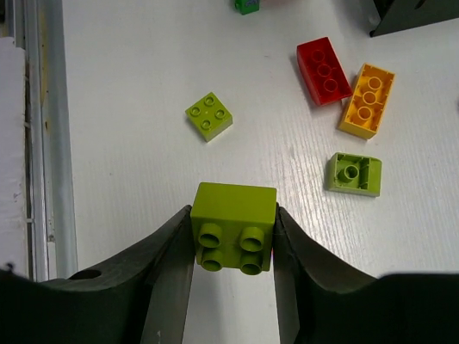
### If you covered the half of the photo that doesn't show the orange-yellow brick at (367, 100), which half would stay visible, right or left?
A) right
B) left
A

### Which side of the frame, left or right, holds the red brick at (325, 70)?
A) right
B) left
A

